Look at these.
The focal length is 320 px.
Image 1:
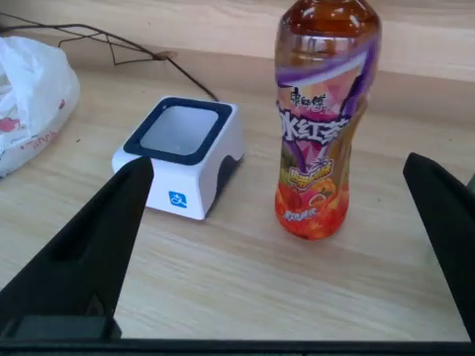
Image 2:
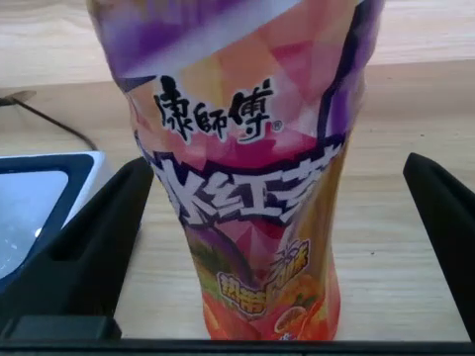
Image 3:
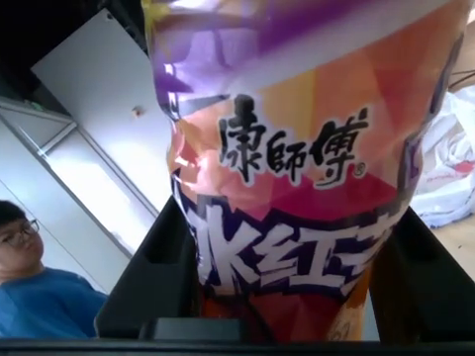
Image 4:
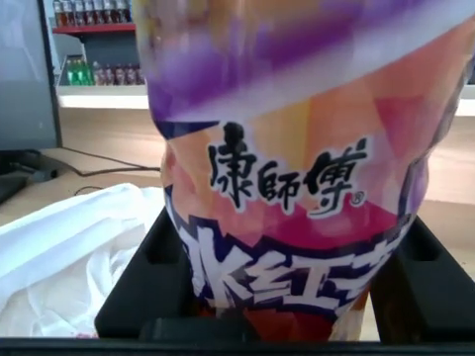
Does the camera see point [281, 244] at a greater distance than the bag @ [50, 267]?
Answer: no
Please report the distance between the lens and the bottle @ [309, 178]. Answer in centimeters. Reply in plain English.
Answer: The camera is 5.7 cm from the bottle @ [309, 178].
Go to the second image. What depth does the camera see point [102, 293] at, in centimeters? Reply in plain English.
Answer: Looks like 8.1 cm.
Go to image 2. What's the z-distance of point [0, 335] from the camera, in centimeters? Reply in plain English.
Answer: Maybe 6.0 cm.
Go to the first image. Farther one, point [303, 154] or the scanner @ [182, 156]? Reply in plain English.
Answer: That's the scanner @ [182, 156].
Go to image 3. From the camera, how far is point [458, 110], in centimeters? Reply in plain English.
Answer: Roughly 51.6 cm.
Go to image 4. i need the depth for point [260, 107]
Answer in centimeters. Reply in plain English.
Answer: 5.2 cm or so.
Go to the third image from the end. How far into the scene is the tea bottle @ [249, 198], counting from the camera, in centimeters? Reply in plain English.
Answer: Approximately 7.0 cm.
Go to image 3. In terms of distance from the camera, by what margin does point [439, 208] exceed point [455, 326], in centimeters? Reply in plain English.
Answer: Just about 35.3 cm.
